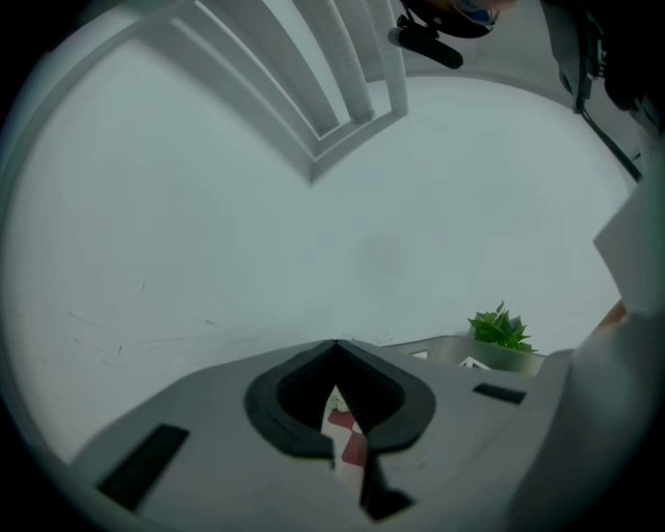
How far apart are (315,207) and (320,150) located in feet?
1.242

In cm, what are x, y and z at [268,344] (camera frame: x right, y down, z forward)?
(-25.4, 30.5, 53.7)

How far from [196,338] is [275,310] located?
0.303m

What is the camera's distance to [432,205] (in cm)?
52.4

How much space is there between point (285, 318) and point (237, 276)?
293 millimetres

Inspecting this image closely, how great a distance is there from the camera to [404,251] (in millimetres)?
549

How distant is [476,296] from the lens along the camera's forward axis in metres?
0.429

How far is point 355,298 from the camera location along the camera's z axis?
59.9 cm

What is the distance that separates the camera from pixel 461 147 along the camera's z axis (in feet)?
1.584

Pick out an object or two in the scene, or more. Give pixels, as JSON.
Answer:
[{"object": "green plant", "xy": [501, 331]}]

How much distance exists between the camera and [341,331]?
0.602m

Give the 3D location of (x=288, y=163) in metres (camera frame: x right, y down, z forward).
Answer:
(-0.201, -0.438, 0.592)

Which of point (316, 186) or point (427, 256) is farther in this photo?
point (316, 186)

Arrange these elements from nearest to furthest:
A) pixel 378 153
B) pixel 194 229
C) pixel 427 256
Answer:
pixel 194 229 → pixel 427 256 → pixel 378 153

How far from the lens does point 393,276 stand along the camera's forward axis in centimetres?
55.5

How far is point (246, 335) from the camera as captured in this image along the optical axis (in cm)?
45.3

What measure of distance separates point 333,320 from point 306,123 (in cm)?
100.6

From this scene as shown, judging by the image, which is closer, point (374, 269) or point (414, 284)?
point (414, 284)
